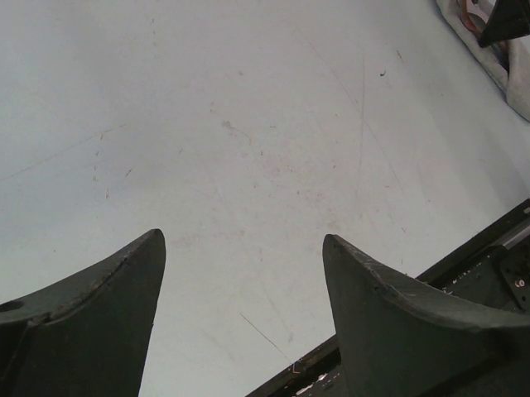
fingertip distance (the long thin scratch at <239, 313>) (inches): 10
